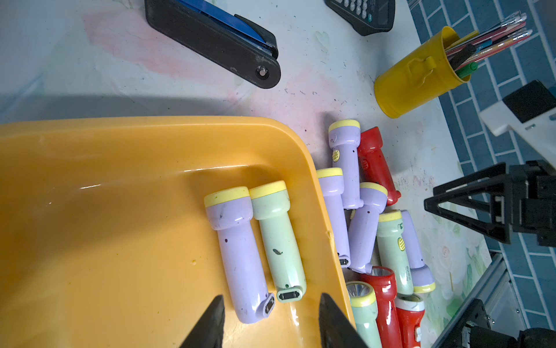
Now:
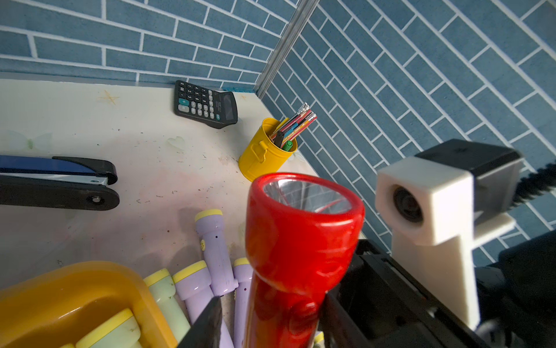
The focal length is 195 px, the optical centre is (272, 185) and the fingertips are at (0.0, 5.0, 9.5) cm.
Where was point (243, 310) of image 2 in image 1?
[363, 230]
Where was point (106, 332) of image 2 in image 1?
[273, 190]
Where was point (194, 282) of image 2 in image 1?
[333, 184]
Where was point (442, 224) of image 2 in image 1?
out of view
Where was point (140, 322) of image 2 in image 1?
[291, 196]
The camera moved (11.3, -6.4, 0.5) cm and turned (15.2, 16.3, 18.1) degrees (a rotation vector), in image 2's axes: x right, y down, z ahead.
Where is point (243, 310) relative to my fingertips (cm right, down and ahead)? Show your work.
In image 1: (363, 230)
Lens distortion: small
With the camera's turn undone = (363, 230) rotated by (-15.2, -16.3, -18.1) degrees = (324, 258)
Disparity in x = 324 - 243 = 81 px
Pixels from centre = 324 - 272 = 52 px
Depth = (focal length × move right - pixels from centre × move ahead) / disparity = (195 × 11.3 - 52 × 0.5) / 81 = (2203.5 - 26) / 81 = 2177.5 / 81 = 26.9 cm
Right of the camera ≈ -3.9 cm
Down from the camera ≈ 16.0 cm
Offset = (right, down, depth) - fingertips = (-3.9, 16.0, 26.9) - (0.0, 5.0, 9.5) = (-3.9, 11.0, 17.4) cm
Would the fingertips close on that exact spot? no
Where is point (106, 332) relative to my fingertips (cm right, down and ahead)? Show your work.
In image 1: (273, 190)
Lens distortion: small
With the camera's turn undone = (273, 190) rotated by (-15.2, -16.3, -18.1) degrees = (226, 253)
Disparity in x = 226 - 106 = 120 px
Pixels from centre = 226 - 272 = -46 px
Depth = (focal length × move right - pixels from centre × move ahead) / disparity = (195 × 11.3 - (-46) × 0.5) / 120 = (2203.5 - (-23)) / 120 = 2226.5 / 120 = 18.6 cm
Right of the camera ≈ -15.9 cm
Down from the camera ≈ 13.1 cm
Offset = (right, down, depth) - fingertips = (-15.9, 13.1, 18.6) - (0.0, 5.0, 9.5) = (-15.9, 8.1, 9.1) cm
Would the fingertips close on that exact spot? no
